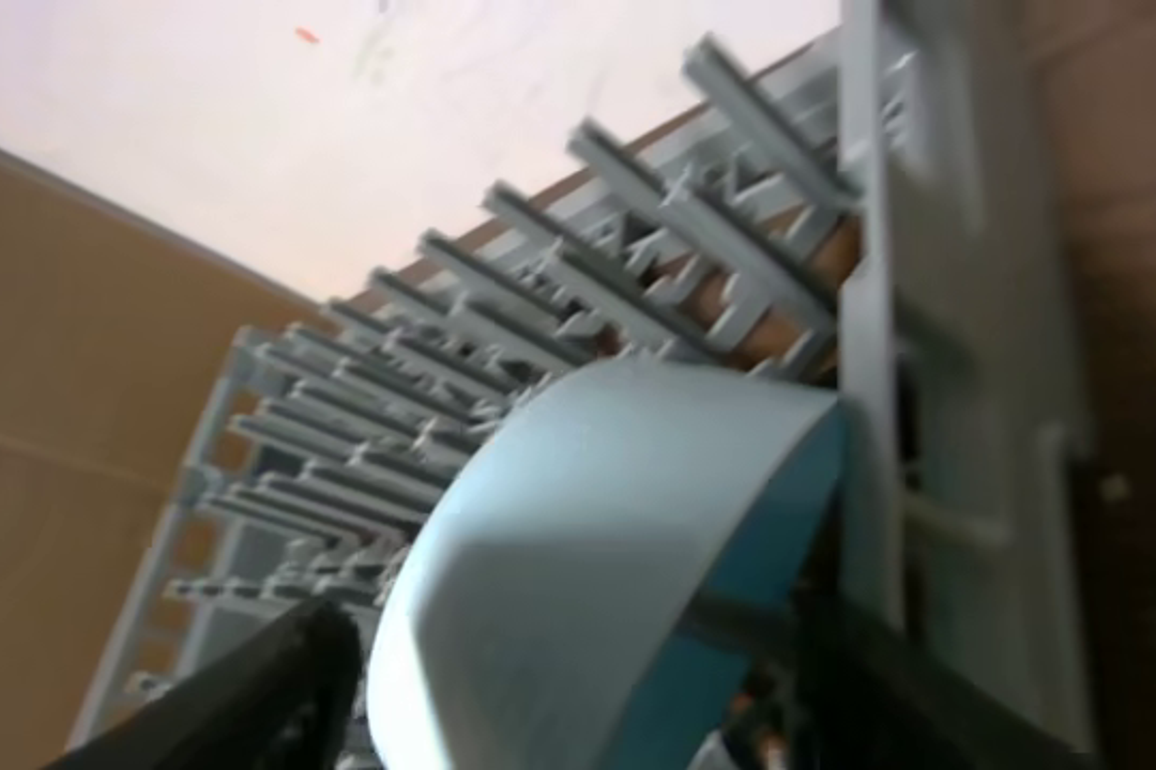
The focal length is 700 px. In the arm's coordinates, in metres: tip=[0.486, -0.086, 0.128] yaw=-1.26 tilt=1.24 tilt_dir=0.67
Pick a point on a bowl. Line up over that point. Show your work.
Bowl: at (606, 537)
Going straight down, the gripper lands at: (561, 632)
Offset right in the picture ≈ 0.011 m
Offset up in the picture ≈ 0.010 m
Picture right, in the arm's axes = (cos(yaw), sin(yaw)) = (cos(-1.26), sin(-1.26)) = (0.306, -0.952)
Picture up, in the arm's axes = (-sin(yaw), cos(yaw)) = (0.952, 0.306)
Move = offset right × picture right + offset up × picture up = 0.011 × (0.306, -0.952) + 0.010 × (0.952, 0.306) = (0.013, -0.007) m
Target = tip + move = (0.486, -0.086) + (0.013, -0.007) = (0.499, -0.093) m
Length of the move = √(0.013² + (-0.007)²) = 0.015 m
Lined up before the move (within 0.02 m)? 0.015 < 0.02, so yes
